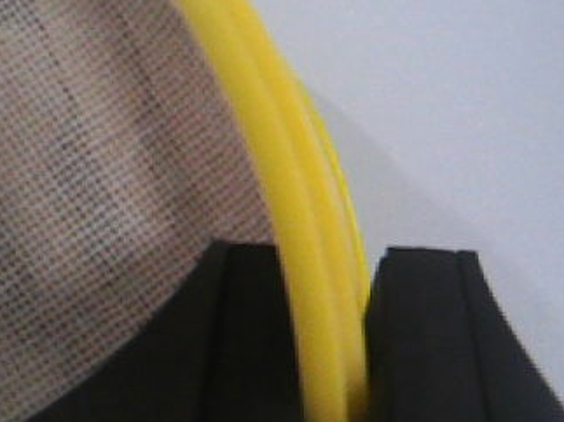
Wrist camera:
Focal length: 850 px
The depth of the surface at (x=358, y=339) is 9.2 cm.
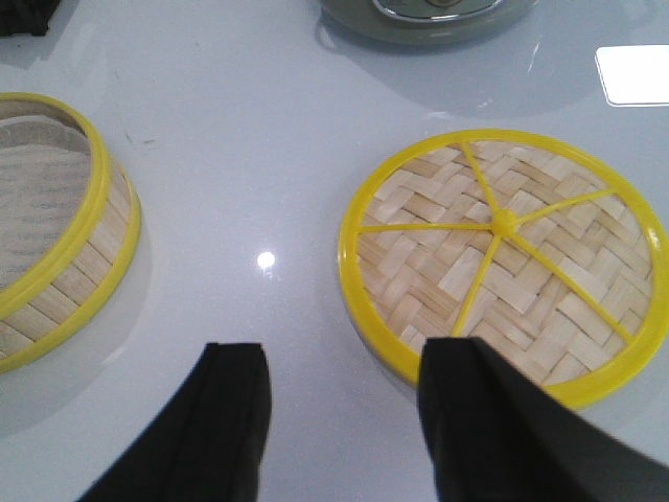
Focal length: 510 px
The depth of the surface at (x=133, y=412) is 33.9 cm.
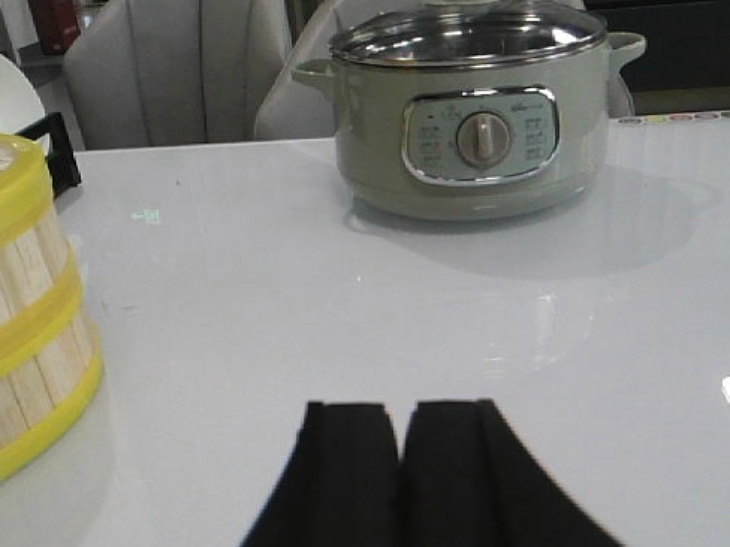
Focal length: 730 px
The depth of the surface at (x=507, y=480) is 9.4 cm.
